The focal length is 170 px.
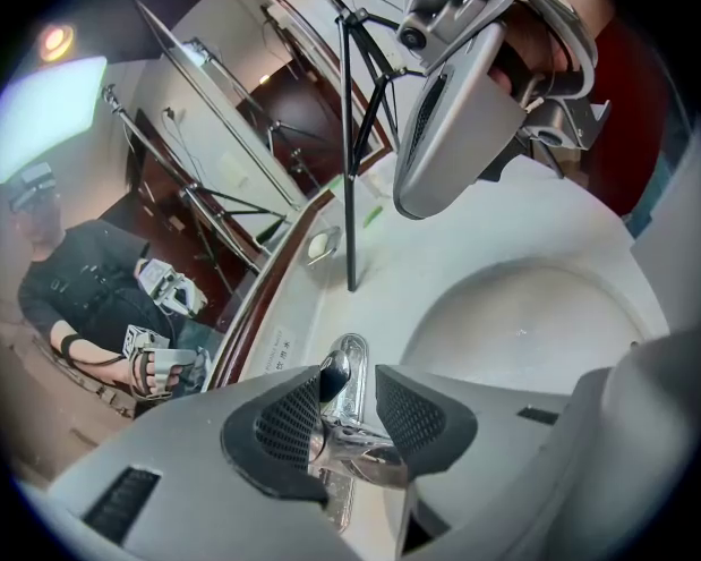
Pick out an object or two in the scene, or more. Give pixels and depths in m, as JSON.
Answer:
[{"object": "faucet handle", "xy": [334, 374], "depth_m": 0.108}]

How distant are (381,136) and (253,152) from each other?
52.6cm

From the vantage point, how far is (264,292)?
245 millimetres

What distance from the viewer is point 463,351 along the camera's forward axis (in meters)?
0.167

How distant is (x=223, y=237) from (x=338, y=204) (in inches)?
12.66

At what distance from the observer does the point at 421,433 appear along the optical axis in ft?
0.205

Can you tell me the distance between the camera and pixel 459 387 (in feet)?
0.217

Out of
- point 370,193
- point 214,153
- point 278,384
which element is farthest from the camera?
point 214,153

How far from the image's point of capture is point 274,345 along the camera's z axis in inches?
9.22

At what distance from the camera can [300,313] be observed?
0.975ft

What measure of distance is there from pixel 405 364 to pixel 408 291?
111 millimetres

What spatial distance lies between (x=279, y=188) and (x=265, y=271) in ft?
1.938

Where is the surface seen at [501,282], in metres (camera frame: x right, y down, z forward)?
(0.204, 0.003, 0.187)

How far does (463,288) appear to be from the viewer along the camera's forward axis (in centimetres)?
21.4

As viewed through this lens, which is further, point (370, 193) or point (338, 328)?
point (370, 193)

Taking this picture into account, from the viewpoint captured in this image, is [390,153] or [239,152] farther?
[239,152]

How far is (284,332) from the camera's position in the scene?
0.843 feet

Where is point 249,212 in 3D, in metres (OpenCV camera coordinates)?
(-0.391, -0.265, 0.581)
